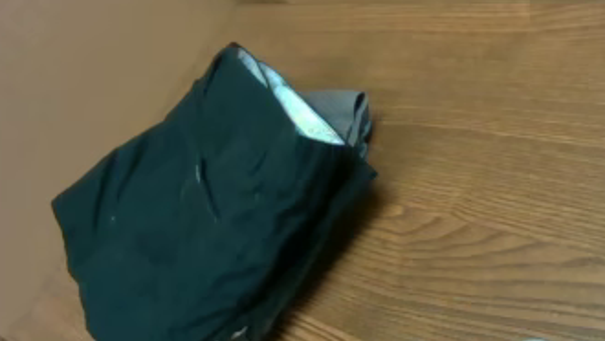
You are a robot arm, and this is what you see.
Distance, the spot at (373,83) to the spot at (275,175), in m?
Approx. 0.240 meters

Distance, the spot at (347,330) to the spot at (98,39), in m?
Approx. 0.519 meters

Distance, the spot at (292,153) to the spot at (308,162), in m?
Approx. 0.014 meters

At what distance from the camera does the spot at (539,129) appear, in m?
Approx. 0.488 meters

